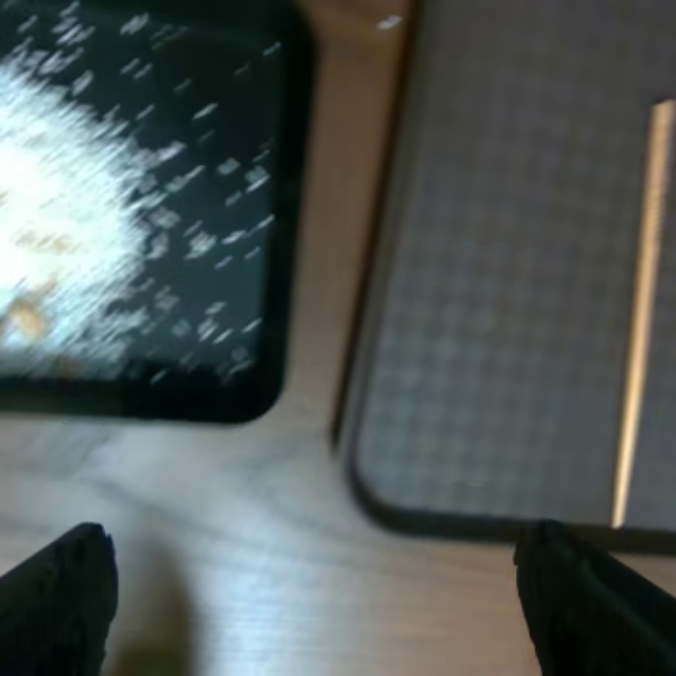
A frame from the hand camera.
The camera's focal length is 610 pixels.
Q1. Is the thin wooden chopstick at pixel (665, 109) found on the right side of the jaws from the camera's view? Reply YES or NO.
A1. YES

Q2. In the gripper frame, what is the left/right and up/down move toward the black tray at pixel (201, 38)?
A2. Needs 5.1 centimetres left and 7.4 centimetres up to point at the black tray at pixel (201, 38).

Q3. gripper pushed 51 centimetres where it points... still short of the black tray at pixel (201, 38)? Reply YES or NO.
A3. NO

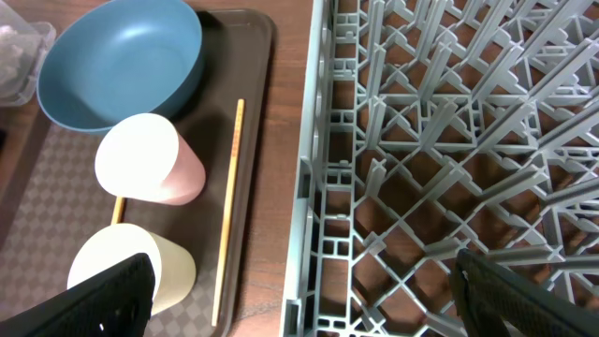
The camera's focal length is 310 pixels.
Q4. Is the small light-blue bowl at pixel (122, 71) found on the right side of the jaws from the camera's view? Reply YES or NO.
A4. NO

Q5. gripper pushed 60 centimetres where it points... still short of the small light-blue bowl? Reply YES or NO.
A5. NO

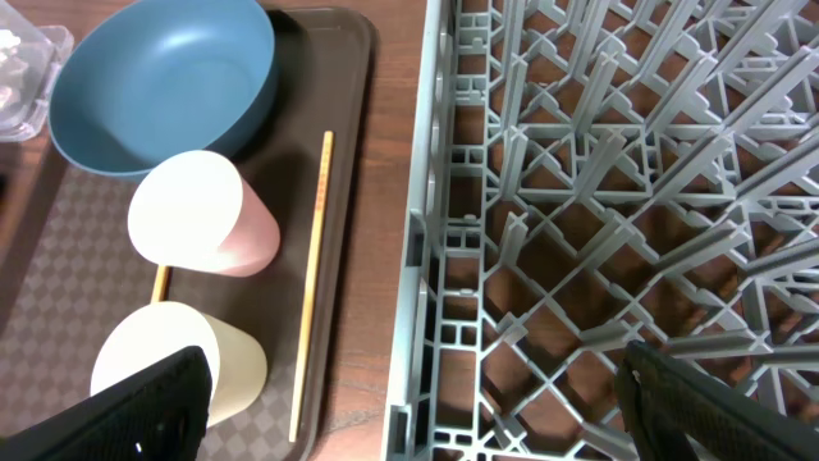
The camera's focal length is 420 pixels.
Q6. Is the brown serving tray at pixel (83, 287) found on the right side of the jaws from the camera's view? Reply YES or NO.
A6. NO

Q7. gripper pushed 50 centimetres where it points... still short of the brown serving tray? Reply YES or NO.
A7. NO

